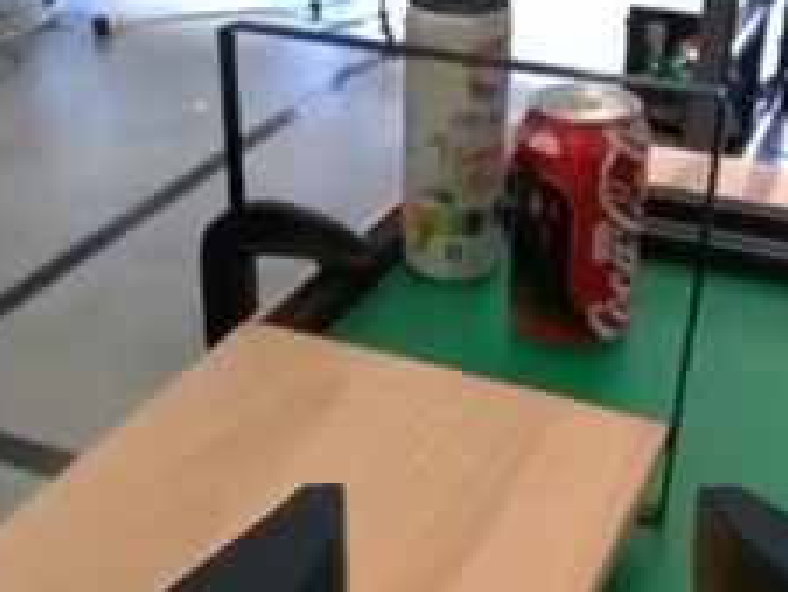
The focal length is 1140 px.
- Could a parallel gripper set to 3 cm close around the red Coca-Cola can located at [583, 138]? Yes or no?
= no
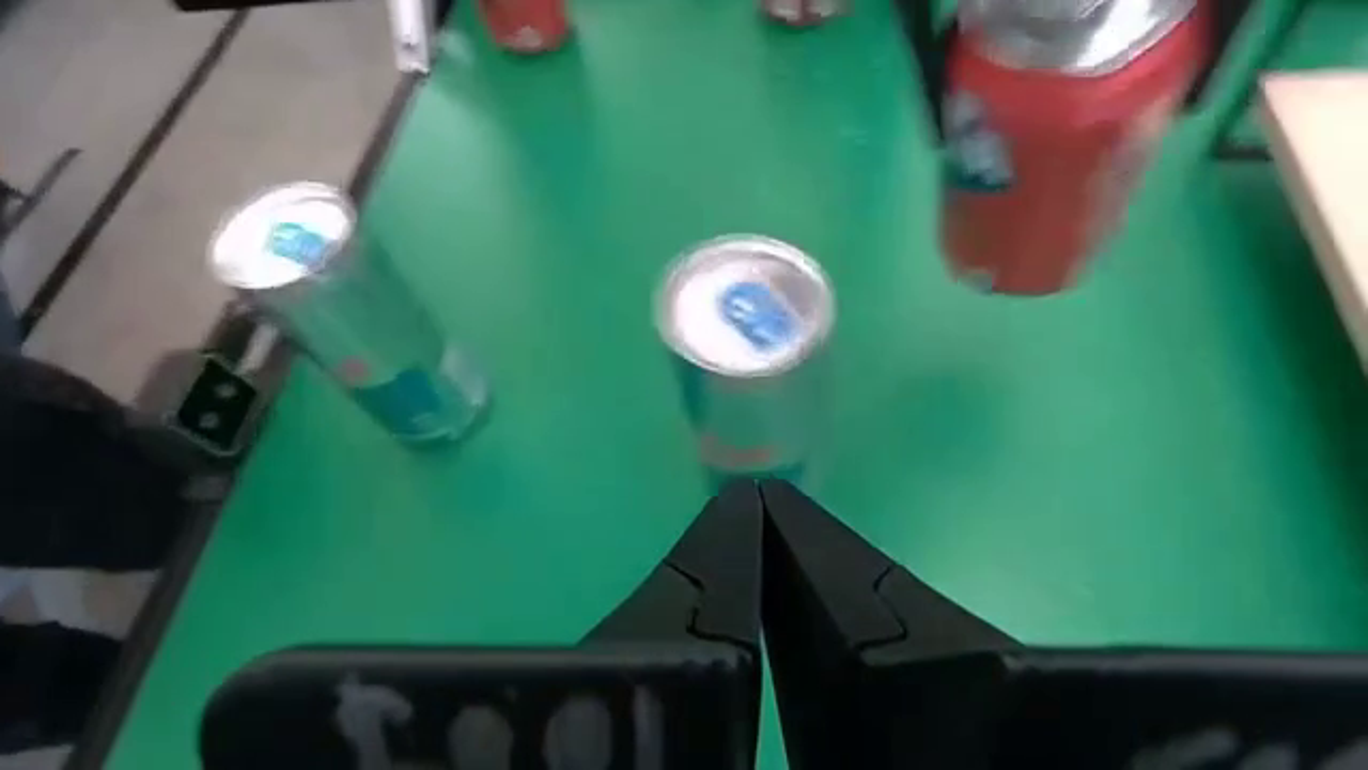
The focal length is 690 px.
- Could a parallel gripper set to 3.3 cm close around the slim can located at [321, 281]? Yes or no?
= no
